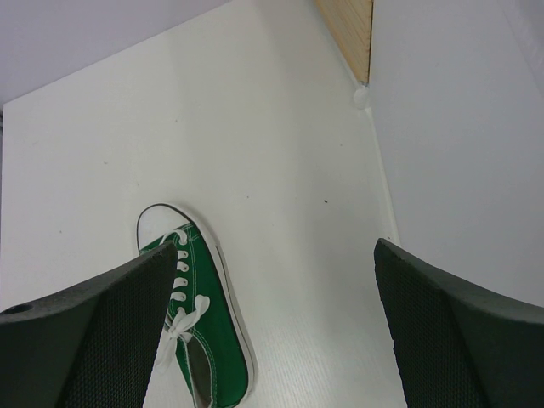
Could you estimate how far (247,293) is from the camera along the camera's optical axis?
0.405m

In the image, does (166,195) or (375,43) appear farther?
(166,195)

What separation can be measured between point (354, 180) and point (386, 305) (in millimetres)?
305

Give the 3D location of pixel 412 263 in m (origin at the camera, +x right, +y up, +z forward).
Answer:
(0.046, -0.020, 0.112)

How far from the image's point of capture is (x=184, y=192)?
1.550ft

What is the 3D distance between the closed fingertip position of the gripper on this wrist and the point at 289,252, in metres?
0.265

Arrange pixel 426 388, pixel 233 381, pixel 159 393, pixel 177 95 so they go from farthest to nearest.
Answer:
pixel 177 95 → pixel 159 393 → pixel 233 381 → pixel 426 388

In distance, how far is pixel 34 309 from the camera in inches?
2.97

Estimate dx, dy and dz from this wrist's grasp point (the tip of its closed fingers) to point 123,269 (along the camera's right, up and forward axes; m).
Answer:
(-0.049, -0.002, -0.040)

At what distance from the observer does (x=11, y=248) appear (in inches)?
19.89

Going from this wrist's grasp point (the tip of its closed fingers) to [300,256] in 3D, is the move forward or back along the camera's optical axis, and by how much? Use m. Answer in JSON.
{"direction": "forward", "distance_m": 0.257}

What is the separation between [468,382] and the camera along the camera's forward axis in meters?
0.075

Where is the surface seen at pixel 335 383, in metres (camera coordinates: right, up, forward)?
(0.062, -0.190, 0.352)

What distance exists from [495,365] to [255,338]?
34.9 cm

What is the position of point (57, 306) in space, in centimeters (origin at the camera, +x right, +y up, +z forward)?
(-5.2, -2.4, 7.8)

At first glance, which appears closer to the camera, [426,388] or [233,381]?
[426,388]

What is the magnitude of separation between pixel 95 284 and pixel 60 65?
2.149 feet

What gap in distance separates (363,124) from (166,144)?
0.292 meters

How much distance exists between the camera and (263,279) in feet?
1.334

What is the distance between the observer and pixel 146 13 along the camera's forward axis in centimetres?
55.6

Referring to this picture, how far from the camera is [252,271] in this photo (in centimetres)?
41.3

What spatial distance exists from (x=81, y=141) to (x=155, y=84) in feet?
0.508

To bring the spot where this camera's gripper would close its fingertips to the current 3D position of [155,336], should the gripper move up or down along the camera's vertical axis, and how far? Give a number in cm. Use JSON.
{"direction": "down", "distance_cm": 3.0}

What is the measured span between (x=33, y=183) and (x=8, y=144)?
0.113 meters

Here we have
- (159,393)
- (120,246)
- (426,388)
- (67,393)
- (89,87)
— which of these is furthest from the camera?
(89,87)

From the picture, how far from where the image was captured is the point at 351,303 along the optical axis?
14.79 inches

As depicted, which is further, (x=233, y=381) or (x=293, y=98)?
(x=293, y=98)
